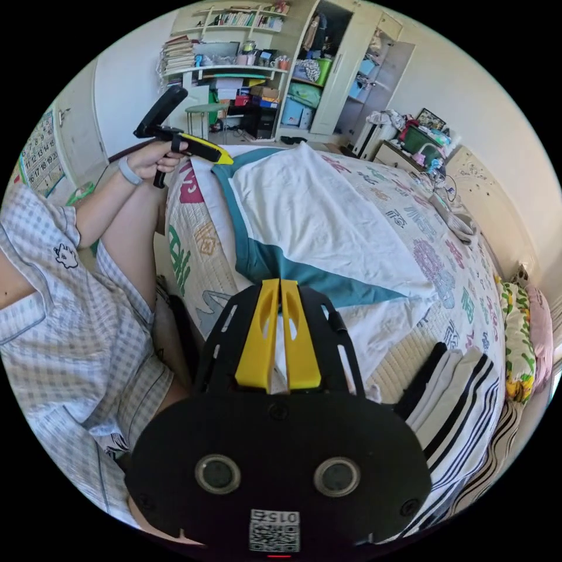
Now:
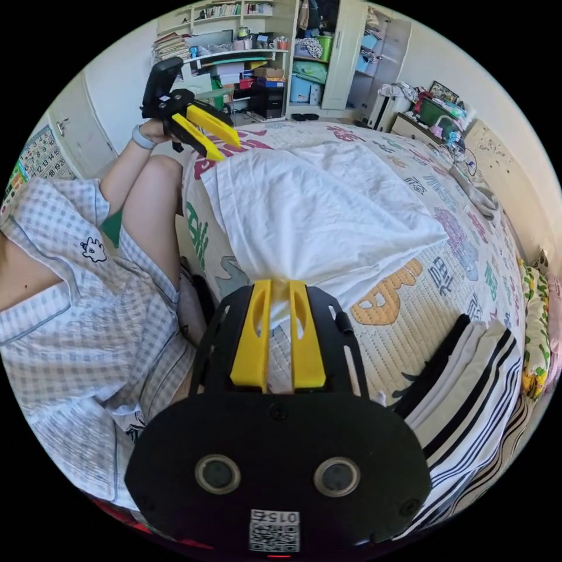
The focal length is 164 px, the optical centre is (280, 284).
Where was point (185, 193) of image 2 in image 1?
[168, 215]
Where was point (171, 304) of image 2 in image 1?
[145, 324]
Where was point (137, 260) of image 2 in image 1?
[113, 277]
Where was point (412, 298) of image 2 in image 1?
[390, 332]
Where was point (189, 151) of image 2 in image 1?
[178, 169]
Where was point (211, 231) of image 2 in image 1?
[194, 261]
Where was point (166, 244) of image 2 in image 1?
[145, 264]
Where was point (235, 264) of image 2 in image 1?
[218, 301]
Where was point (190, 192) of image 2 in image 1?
[174, 215]
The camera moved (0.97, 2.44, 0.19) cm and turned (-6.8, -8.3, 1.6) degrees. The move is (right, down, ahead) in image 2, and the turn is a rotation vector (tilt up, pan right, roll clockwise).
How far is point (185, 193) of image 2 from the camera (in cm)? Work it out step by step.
Same point in image 1: (168, 215)
Lens distortion: too large to triangulate
Depth by eye ≈ 29.9 cm
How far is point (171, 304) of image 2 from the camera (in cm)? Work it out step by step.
Same point in image 1: (145, 324)
Lens distortion: too large to triangulate
Depth by eye ≈ 46.4 cm
